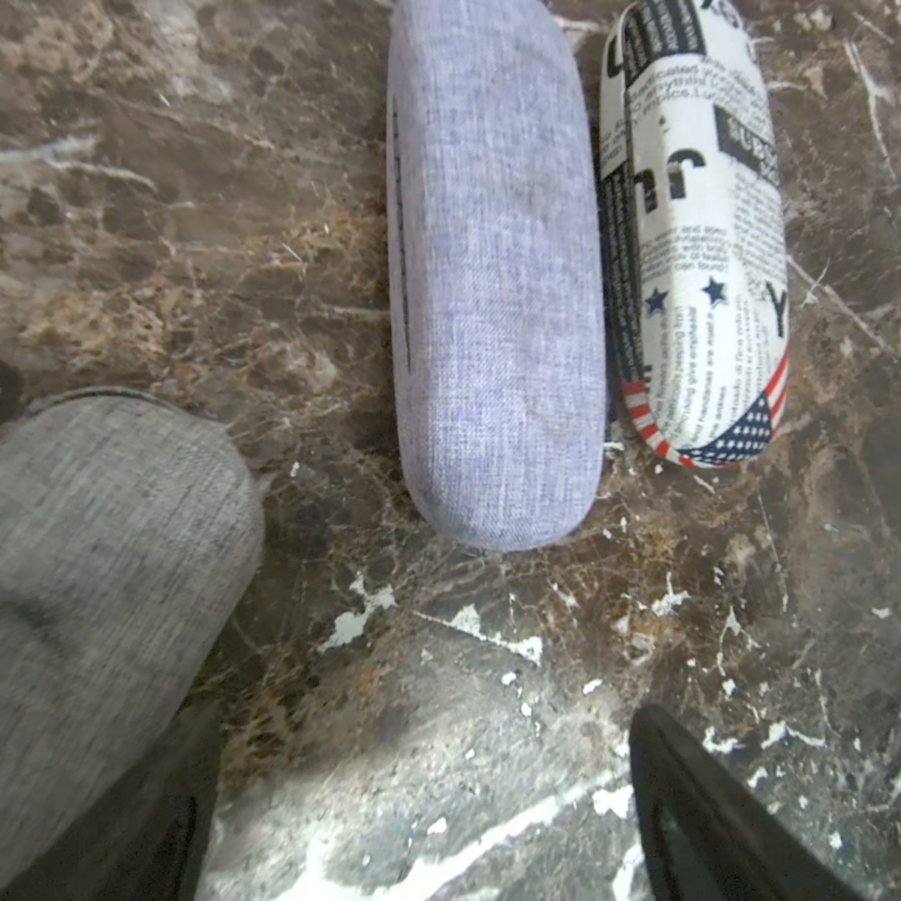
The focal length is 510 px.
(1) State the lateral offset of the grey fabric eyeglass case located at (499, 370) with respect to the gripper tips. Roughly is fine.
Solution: 0.02 m to the right, approximately.
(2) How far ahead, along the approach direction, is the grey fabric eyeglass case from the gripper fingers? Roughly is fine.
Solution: Approx. 0.06 m.
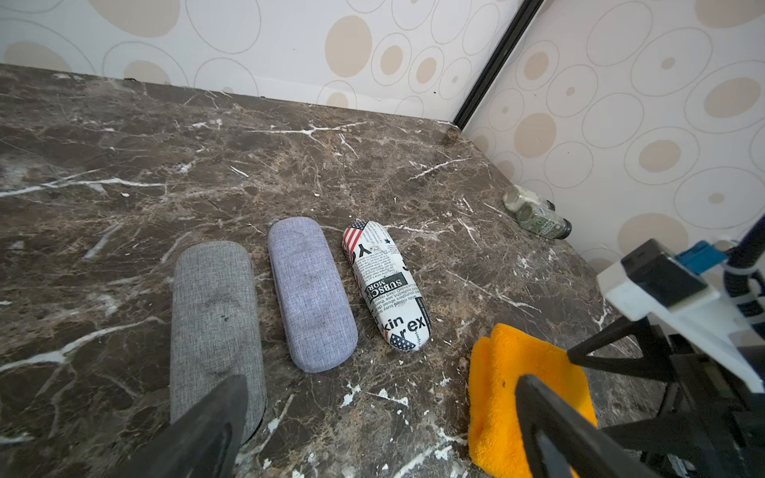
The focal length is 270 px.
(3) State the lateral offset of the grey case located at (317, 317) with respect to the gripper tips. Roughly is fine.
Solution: 0.06 m to the left, approximately.
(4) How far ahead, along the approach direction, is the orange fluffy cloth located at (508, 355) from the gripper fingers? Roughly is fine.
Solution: Approx. 0.14 m.
